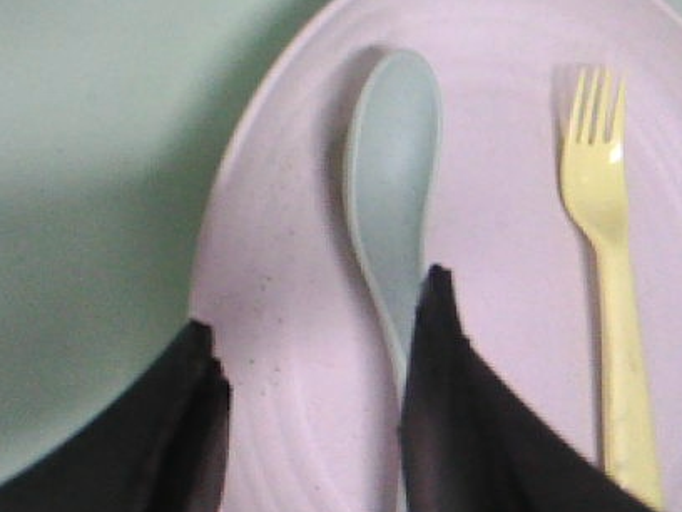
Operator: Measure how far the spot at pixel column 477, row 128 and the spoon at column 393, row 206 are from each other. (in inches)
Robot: 1.9
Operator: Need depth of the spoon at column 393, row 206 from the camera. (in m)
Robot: 0.222
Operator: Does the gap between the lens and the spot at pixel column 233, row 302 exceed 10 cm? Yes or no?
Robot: Yes
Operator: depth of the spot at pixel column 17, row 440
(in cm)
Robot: 18.6
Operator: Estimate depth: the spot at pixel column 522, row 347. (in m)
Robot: 0.258
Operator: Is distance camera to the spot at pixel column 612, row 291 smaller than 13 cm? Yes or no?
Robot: No
